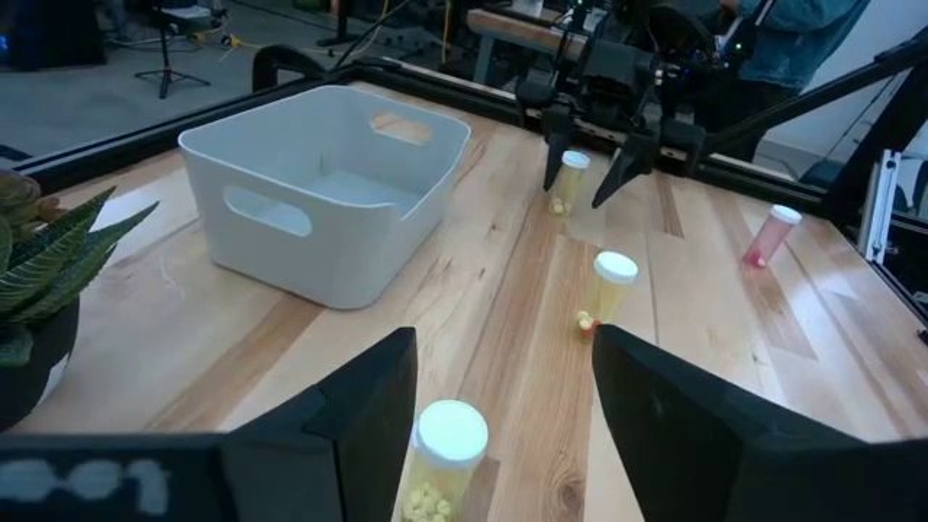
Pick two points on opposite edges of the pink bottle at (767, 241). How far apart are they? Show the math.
Actual size ≈ 6.6 cm
Edges: (752, 265), (789, 209)
Apparent size = sqrt((789 - 752)^2 + (265 - 209)^2) = 67 px
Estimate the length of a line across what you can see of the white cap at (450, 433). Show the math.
Actual size ≈ 2.6 cm
Edges: (450, 400), (450, 469)
Apparent size = 469 - 400 = 69 px
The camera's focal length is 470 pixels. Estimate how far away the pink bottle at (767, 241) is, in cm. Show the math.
Distance from the camera = focal length * actual size / apparent size = 470 * 6.6 / 67 = 46.3 cm
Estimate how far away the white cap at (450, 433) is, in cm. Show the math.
Distance from the camera = focal length * actual size / apparent size = 470 * 2.6 / 69 = 17.7 cm
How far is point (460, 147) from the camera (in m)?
0.42
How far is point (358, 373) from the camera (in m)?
0.08
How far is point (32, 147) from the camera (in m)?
2.02
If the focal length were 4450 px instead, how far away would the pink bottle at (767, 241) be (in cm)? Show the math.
Distance from the camera = focal length * actual size / apparent size = 4450 * 6.6 / 67 = 438.4 cm
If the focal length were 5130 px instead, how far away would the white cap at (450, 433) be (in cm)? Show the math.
Distance from the camera = focal length * actual size / apparent size = 5130 * 2.6 / 69 = 193.3 cm
